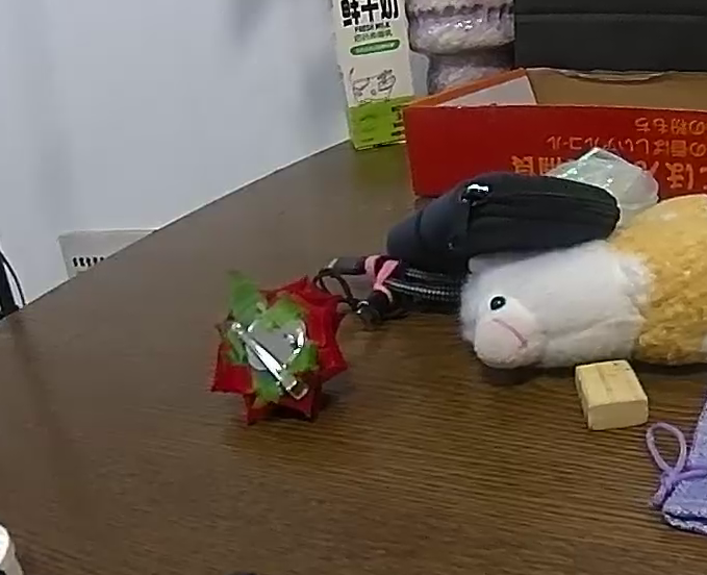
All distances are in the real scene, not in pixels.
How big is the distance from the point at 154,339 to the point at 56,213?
1.135 meters

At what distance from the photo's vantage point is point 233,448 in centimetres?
30.3

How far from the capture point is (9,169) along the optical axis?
58.08 inches

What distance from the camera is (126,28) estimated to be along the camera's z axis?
1171 millimetres

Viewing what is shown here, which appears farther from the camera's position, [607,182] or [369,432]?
[607,182]

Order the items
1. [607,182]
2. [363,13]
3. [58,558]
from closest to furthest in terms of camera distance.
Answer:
1. [58,558]
2. [607,182]
3. [363,13]

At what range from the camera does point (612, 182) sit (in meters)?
0.386

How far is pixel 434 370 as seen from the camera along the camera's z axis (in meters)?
0.331

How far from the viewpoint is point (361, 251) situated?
505mm

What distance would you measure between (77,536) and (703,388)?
247mm

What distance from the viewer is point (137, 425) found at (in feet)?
1.105

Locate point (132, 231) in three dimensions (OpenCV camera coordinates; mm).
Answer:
(-390, -104, 1325)

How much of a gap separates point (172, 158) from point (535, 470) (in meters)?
1.068

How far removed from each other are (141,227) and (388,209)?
83.5 centimetres

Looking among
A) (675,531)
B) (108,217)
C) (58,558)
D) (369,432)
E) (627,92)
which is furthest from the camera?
(108,217)

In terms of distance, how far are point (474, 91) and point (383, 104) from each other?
6.63 inches

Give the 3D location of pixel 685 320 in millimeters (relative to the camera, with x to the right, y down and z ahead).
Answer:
(125, 11, 274)

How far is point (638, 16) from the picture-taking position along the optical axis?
66.8 cm

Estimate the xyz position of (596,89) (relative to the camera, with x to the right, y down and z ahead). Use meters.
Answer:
(0.224, -0.196, 0.703)

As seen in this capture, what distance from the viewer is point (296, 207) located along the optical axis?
0.637 meters

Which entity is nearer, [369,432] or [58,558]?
[58,558]

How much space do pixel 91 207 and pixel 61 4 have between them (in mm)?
374
